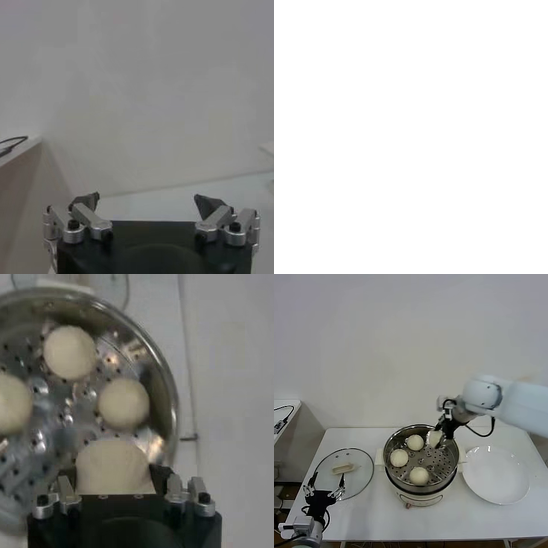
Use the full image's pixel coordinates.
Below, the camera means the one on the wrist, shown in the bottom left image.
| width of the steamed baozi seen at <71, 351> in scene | 7.5 cm |
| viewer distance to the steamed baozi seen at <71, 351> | 33.6 cm |
